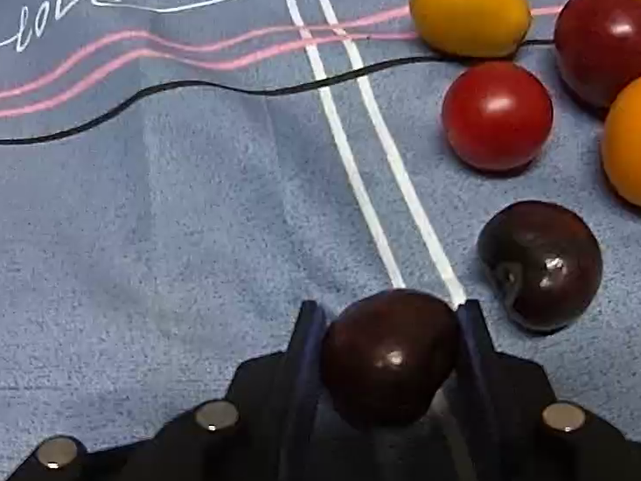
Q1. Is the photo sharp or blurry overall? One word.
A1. Sharp

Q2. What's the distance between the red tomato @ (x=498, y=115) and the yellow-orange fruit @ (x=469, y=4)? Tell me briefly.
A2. Around 0.05 meters.

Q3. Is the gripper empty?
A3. No, it has a dark round object between its fingers.

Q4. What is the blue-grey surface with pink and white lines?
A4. It looks like a piece of cloth.

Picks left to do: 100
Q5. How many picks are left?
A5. There are 100 picks left to do.

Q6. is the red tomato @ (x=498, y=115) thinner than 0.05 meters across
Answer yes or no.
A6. yes

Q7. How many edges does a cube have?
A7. Twelve edges

